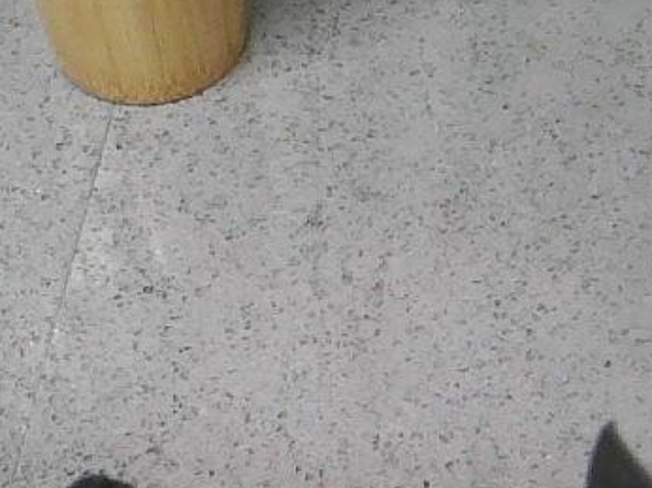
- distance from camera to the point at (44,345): 0.313 m
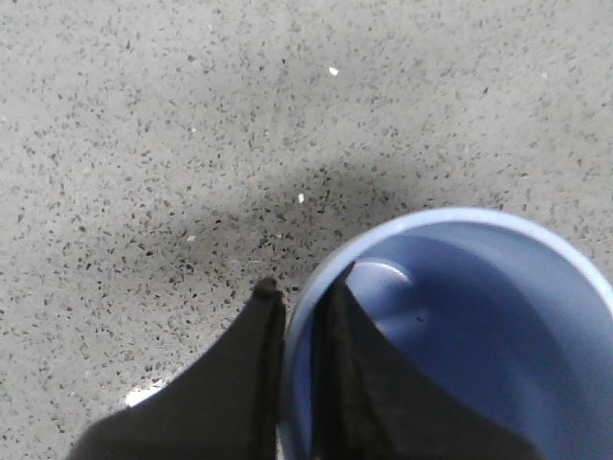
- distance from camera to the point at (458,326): 0.168 m
